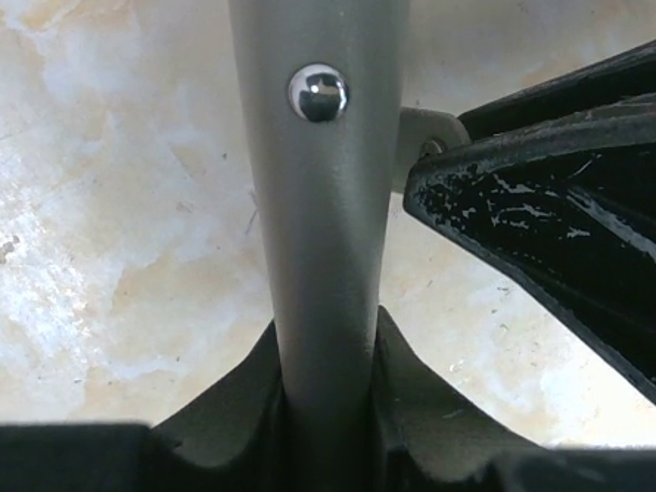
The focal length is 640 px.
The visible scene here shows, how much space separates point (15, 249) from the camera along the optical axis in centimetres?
15.9

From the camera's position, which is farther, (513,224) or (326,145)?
(513,224)

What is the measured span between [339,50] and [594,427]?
18.6 cm

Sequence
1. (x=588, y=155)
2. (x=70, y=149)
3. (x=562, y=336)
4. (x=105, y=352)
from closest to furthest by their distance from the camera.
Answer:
(x=588, y=155) < (x=70, y=149) < (x=105, y=352) < (x=562, y=336)

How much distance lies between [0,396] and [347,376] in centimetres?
12.6

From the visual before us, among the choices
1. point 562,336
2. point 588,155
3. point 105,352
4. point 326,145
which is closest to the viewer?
point 326,145

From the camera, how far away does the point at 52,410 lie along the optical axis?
178 mm

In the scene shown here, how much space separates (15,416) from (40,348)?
0.076ft

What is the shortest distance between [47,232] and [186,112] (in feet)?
0.15

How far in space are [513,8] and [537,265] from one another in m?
0.07

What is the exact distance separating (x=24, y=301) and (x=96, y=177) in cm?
3.9

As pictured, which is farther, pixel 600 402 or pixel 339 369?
pixel 600 402

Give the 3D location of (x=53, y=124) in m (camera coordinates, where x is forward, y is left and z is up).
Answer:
(0.150, 0.064, 0.029)

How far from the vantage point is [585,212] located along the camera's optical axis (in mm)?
106

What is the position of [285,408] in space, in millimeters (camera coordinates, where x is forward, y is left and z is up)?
(99, 7, -25)

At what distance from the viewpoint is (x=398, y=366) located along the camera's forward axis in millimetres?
107

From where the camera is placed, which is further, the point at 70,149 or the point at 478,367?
the point at 478,367

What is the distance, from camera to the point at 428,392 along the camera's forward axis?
0.09 meters

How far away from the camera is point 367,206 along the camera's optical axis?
3.11 inches

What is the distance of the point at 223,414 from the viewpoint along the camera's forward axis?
0.281 ft

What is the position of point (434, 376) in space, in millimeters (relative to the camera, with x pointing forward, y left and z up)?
(101, -17, -21)

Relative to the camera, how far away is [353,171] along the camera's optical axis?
0.07m

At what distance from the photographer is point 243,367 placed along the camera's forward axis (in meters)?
0.10
